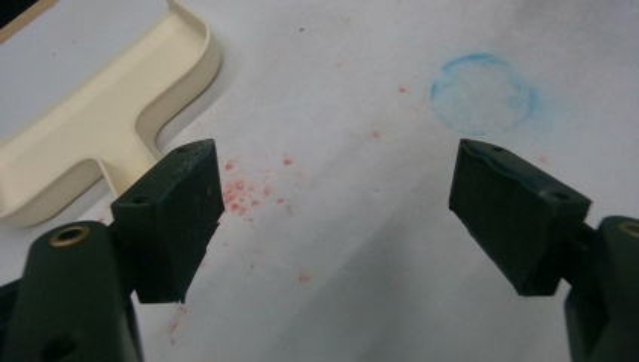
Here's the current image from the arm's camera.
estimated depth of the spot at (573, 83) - 14 centimeters
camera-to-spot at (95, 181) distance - 19 centimeters
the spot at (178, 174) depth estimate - 8 centimeters
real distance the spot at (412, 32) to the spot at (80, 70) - 25 centimeters
